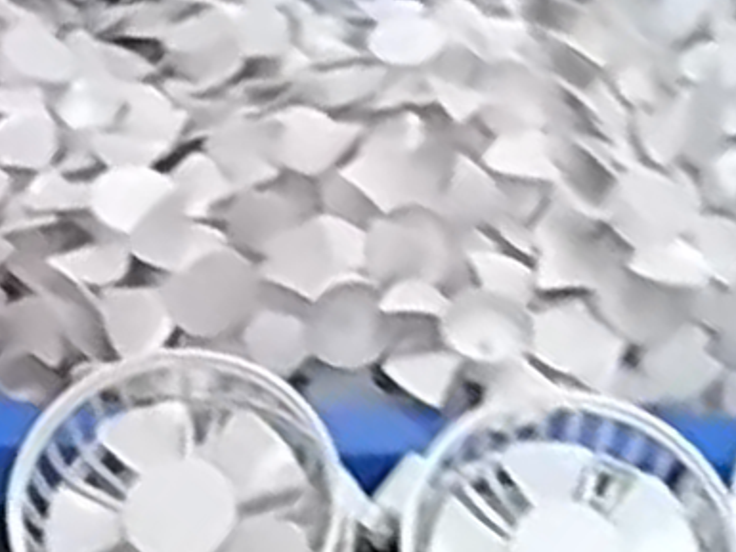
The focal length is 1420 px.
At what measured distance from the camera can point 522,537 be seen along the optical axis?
40.2 cm

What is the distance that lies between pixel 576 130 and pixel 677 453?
0.519 ft

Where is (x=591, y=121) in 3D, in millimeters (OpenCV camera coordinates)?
(82, -57, 528)

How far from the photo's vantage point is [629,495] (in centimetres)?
40.7

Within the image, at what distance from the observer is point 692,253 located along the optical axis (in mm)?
486

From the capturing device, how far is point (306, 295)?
0.487 metres

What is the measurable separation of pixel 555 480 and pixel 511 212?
132mm

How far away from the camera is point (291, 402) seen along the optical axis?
415 mm

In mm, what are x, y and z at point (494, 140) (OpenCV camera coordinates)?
(46, -50, 520)

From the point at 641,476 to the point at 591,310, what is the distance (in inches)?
3.75

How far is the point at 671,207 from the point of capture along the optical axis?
494mm

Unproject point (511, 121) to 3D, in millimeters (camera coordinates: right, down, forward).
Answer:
(53, -57, 525)

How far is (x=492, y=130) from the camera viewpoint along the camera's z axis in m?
0.523

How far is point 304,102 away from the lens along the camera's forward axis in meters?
0.557

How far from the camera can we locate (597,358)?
0.483 m

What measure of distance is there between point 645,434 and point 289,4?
29.1 centimetres

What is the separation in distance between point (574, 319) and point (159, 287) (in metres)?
0.142
